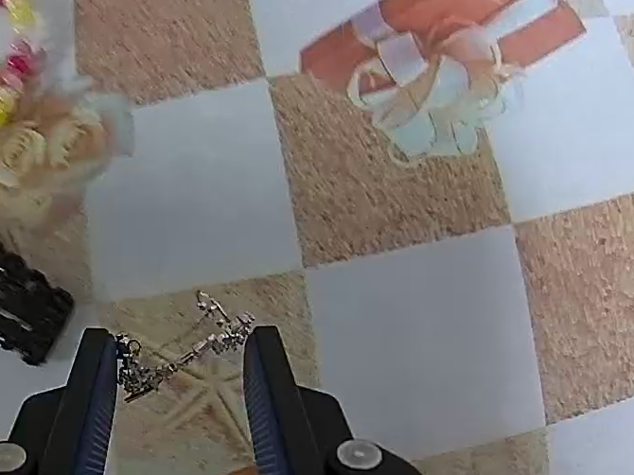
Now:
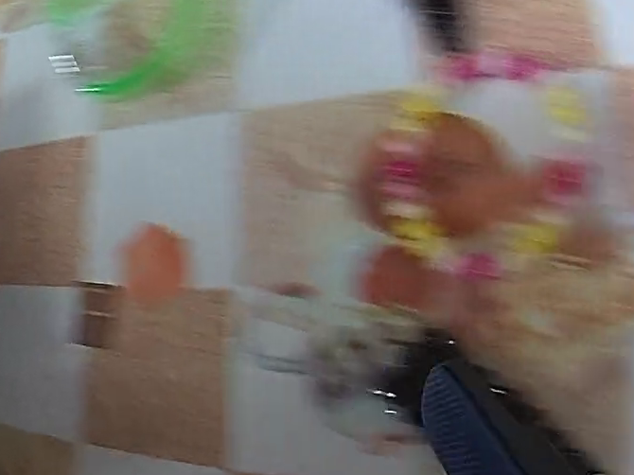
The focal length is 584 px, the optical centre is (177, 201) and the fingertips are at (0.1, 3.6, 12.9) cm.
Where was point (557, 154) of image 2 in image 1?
[14, 52]
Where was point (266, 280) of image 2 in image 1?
out of view
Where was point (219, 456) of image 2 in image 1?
out of view
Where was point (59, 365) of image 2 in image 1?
out of view
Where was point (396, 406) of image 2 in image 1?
out of view
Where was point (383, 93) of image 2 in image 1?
out of view
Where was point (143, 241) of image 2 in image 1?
out of view
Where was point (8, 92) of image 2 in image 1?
out of view
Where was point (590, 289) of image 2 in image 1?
[43, 143]
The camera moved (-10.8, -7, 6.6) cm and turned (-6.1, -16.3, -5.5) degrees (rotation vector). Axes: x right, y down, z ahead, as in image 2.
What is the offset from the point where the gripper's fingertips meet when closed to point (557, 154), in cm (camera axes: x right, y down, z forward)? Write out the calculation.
Same point in image 1: (14, 52)
Lens distortion: too large to triangulate
Estimated depth ~ 15.2 cm
Right of the camera ~ 11.7 cm
Down from the camera ~ -1.4 cm
Offset = (right, down, depth) - fingertips = (11.7, -1.4, 15.2) - (0.1, 3.6, 12.9) = (11.6, -5.0, 2.3) cm
Is that point where the fingertips would close? no
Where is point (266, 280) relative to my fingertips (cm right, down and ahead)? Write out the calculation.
Same point in image 1: out of view, so can't triangulate
Estimated depth ~ 19.4 cm
Right of the camera = (x - centre x) * depth / focal length = (266 - 177) * 19.4 / 584 = 3.0 cm
Down from the camera = (y - centre y) * depth / focal length = (280 - 201) * 19.4 / 584 = 2.6 cm
Offset = (right, down, depth) - fingertips = (3.0, 2.6, 19.4) - (0.1, 3.6, 12.9) = (2.9, -1.0, 6.5) cm
Is that point where the fingertips would close? no
